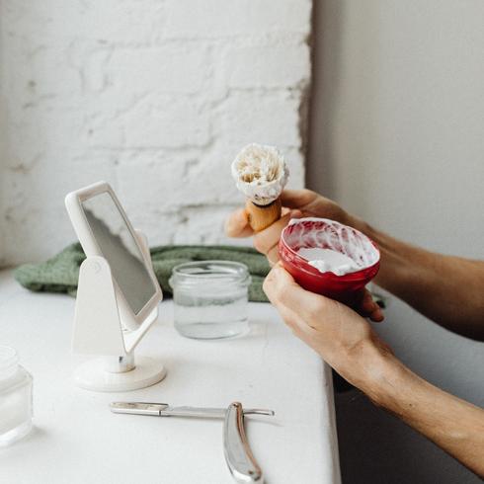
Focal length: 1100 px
[request] Width of the red ceramic bowl please. In m, please.
[reply] 0.11 m
[request] How wide must the gripper open to fit around the glass jar near (210,298) (m)?
[reply] 0.10 m
[request] Please, the length of the mirror stand (m)?
[reply] 0.15 m
[request] From this photo, how wide is the shaving brush (m)?
[reply] 0.06 m
[request] What distance is there between the shaving brush near (261,183) and the glass jar near (210,298) (m)?
[reply] 0.22 m
[request] length the mirror glass please
In m, please.
[reply] 0.14 m
[request] Which is nearer to the camera, would you say: the mirror stand or the green knitted cloth?
[reply] the mirror stand
